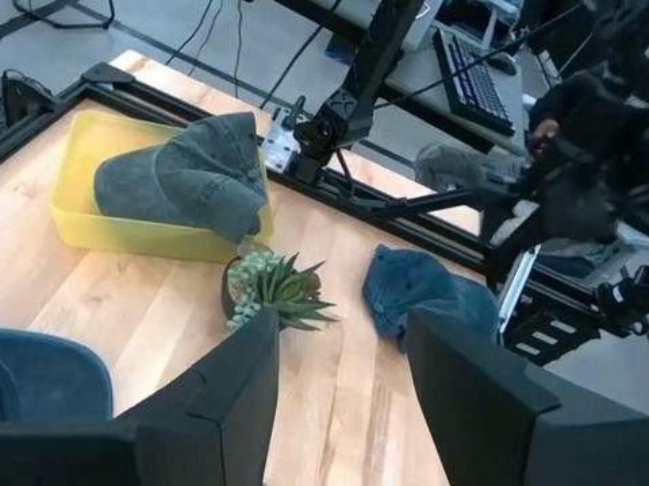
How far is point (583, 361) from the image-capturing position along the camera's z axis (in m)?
2.110

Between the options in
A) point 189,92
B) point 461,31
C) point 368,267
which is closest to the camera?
point 368,267

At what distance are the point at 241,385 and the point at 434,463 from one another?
514 millimetres

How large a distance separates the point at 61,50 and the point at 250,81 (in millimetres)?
984

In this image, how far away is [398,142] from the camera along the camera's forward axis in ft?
8.744

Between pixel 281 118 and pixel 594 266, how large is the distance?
4.270ft

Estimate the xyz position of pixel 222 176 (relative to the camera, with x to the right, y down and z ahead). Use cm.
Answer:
(-11.7, -7.6, 49.5)

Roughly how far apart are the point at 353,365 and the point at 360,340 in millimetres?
39

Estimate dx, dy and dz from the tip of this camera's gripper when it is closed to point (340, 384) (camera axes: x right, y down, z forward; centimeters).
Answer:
(1.5, 14.8, 41.1)

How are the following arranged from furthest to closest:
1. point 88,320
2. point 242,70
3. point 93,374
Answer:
point 242,70
point 88,320
point 93,374

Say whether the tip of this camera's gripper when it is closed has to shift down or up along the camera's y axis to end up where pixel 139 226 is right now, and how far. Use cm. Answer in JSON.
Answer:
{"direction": "up", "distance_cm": 3.9}

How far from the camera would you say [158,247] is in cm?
51.5

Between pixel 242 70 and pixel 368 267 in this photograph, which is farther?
pixel 242 70

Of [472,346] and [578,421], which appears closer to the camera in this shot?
[578,421]

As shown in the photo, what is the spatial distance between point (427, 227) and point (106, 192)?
0.520 metres

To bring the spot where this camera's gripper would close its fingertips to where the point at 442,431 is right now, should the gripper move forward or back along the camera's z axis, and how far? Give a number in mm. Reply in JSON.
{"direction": "back", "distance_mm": 24}

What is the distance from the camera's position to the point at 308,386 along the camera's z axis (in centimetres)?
50.3

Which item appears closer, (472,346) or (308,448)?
(472,346)

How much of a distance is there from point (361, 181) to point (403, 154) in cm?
188.1

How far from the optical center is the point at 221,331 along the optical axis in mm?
502

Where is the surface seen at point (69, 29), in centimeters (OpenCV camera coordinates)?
(-134.5, -113.3, 222.0)

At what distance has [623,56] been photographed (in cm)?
40.0

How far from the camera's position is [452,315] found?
1.979ft

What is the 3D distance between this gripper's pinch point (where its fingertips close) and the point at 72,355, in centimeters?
37.2

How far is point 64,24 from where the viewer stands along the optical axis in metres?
2.222

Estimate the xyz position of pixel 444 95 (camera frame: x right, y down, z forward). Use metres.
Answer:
(0.281, -0.350, 1.054)

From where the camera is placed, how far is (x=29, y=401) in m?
0.363
